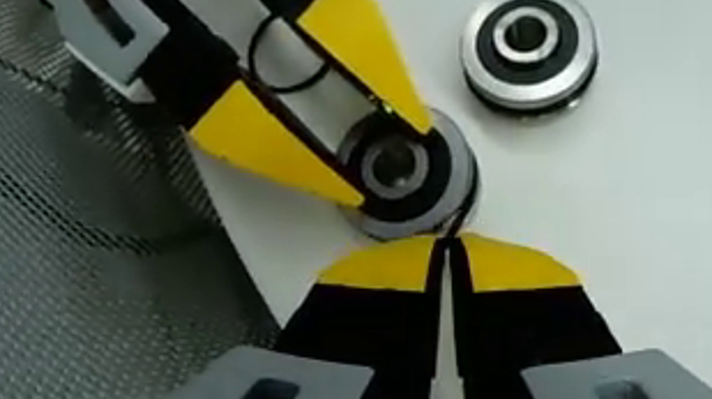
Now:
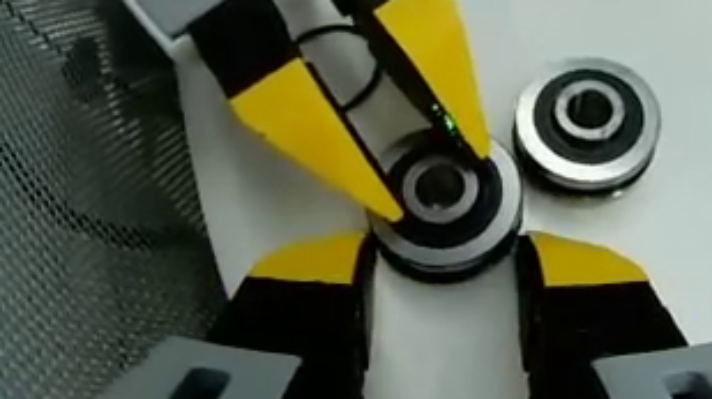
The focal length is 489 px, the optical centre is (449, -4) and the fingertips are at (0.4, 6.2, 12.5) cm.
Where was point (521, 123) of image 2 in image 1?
[467, 59]
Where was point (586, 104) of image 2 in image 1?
[522, 30]
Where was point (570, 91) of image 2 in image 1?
[505, 21]
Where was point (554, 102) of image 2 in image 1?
[492, 34]
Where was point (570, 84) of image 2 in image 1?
[505, 14]
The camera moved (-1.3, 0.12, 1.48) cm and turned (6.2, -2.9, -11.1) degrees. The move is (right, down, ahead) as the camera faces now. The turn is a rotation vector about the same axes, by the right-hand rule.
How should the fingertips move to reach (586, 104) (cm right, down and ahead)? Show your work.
Same point in image 1: (522, 30)
Lens distortion: too large to triangulate
Estimated depth ~ 13.3 cm
Right of the camera ~ 3.9 cm
Down from the camera ~ 3.1 cm
Offset = (right, down, depth) - fingertips = (3.9, 3.1, 13.3) - (0.4, 6.2, 12.5) = (3.5, -3.1, 0.8) cm
If I closed now, would that point be between the fingertips? no
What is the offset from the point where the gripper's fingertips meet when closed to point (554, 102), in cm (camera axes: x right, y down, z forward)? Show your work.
Same point in image 1: (492, 34)
Lens distortion: small
With the camera's turn undone = (492, 34) rotated by (-6.2, 2.9, 11.1) degrees = (504, 98)
Parallax in x = 504 - 554 = -50 px
Pixels from centre = 504 - 449 = 55 px
Depth = (focal length * move right - pixels from centre * move ahead) / parallax = (489 * (-1.3) - 55 * 1.48) / (-50) = (-635.7 - 81.4) / (-50) = -717.1 / (-50) = 14.3 cm
Right of the camera ~ 3.2 cm
Down from the camera ~ 3.2 cm
Offset = (right, down, depth) - fingertips = (3.2, 3.2, 14.3) - (0.4, 6.2, 12.5) = (2.8, -3.0, 1.8) cm
If I closed now, would that point be between the fingertips? no
